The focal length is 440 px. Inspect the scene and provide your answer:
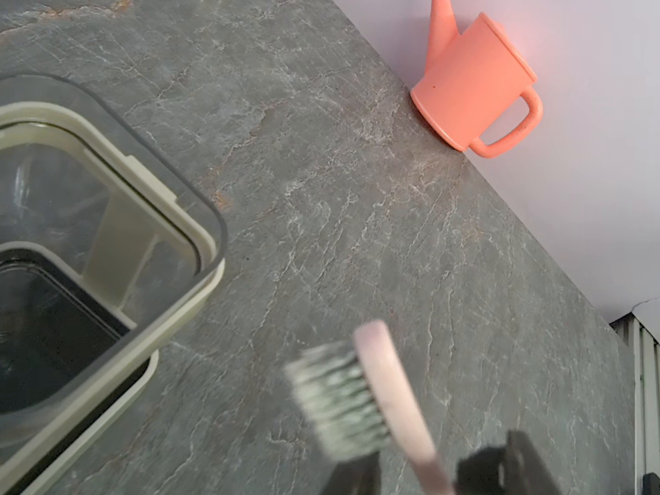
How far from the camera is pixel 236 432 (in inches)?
9.30

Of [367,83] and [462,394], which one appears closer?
[462,394]

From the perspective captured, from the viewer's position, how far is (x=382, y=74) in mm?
494

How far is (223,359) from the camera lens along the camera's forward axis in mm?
251

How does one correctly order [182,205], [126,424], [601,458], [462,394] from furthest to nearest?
[601,458]
[462,394]
[126,424]
[182,205]

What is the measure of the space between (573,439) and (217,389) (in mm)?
296

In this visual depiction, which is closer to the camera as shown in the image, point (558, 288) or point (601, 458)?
point (601, 458)

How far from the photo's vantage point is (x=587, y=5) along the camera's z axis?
1.372 feet

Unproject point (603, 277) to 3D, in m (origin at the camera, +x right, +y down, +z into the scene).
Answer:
(0.371, 0.040, 0.537)

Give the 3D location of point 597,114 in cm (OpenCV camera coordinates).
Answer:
(31.5, -14.7, 45.7)

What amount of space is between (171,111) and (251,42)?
0.12m

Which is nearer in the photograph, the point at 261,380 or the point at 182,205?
the point at 182,205

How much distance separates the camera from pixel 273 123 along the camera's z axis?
0.36 m

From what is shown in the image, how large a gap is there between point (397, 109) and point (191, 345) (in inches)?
12.80

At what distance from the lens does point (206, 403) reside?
0.24 m

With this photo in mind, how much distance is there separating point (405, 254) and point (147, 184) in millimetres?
234

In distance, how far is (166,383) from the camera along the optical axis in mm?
233

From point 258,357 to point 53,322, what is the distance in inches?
3.58

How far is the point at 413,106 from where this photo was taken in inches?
19.57

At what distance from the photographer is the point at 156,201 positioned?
163mm

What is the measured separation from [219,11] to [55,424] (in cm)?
35.8

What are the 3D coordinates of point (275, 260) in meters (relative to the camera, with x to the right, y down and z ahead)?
(-0.031, 0.006, 0.297)

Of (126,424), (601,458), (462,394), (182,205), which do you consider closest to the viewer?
(182,205)
